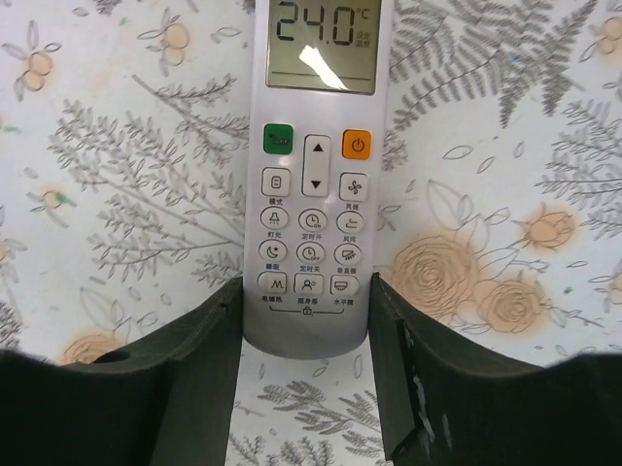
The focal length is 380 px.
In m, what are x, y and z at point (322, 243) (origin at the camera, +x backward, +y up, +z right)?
(-0.131, -0.002, 0.004)

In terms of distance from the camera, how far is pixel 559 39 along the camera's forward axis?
0.503 ft

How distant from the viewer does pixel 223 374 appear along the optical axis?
103mm

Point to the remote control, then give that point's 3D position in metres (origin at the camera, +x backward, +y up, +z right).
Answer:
[313,165], at (-0.127, 0.024, 0.001)

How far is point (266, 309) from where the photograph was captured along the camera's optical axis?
0.443 ft

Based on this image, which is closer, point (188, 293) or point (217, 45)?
point (217, 45)

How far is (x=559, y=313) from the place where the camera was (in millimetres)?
179

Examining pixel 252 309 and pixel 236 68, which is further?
pixel 236 68

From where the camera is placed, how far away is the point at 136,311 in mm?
186

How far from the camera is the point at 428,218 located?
0.17m

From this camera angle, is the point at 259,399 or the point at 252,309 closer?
the point at 252,309

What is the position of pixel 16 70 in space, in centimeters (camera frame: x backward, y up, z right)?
(-16.3, 7.2, -12.7)

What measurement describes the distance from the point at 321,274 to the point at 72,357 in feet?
0.48

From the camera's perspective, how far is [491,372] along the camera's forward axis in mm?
61

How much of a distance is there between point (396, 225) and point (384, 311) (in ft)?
0.23

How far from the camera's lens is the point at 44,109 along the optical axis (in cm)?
16.6

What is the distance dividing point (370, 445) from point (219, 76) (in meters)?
0.19

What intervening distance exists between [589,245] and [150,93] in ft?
0.68
